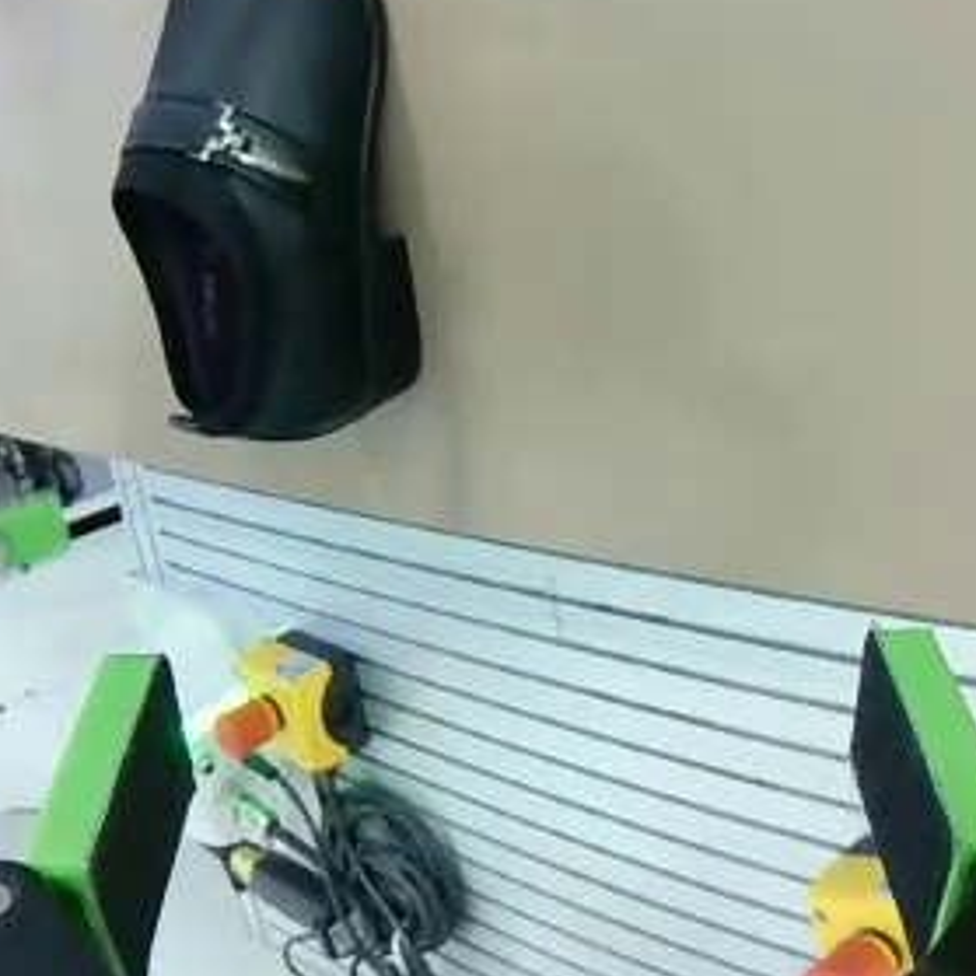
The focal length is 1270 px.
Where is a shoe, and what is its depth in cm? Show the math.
Pixel: (278, 285)
Edges: (132, 126), (379, 97)
Span in pixels = √((379 - 132)² + (126 - 97)²) = 249 px
Actual span ≈ 9.9 cm
Distance = focal length × actual span / span in pixels = 1270 × 9.9 / 249 = 50.5 cm
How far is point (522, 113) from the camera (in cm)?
46.7
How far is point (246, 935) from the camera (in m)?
1.14
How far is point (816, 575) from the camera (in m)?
0.43
